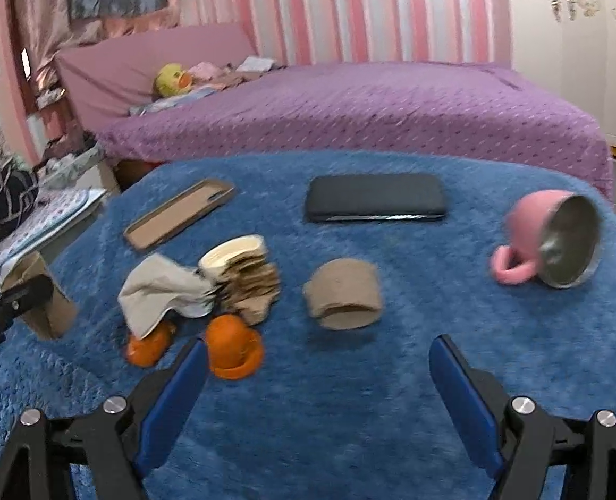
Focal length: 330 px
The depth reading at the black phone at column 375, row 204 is 335 mm.
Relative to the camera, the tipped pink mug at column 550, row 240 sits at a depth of 237 mm.
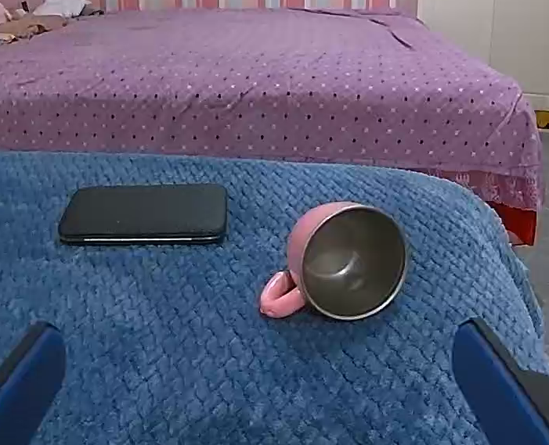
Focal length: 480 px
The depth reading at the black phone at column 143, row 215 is 421 mm.
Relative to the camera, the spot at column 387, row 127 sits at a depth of 1001 mm.
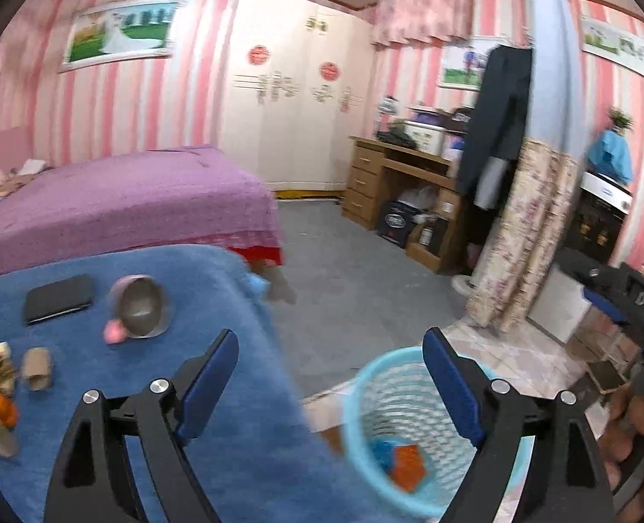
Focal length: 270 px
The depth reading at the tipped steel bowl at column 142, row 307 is 300 mm.
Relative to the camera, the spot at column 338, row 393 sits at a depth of 800 mm.
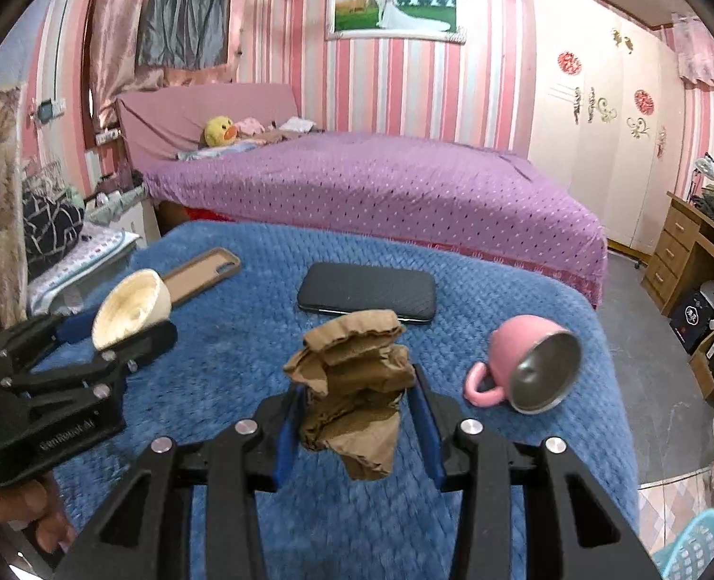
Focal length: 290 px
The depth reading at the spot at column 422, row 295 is 316 mm.
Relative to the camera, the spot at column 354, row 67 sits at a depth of 2206 mm.
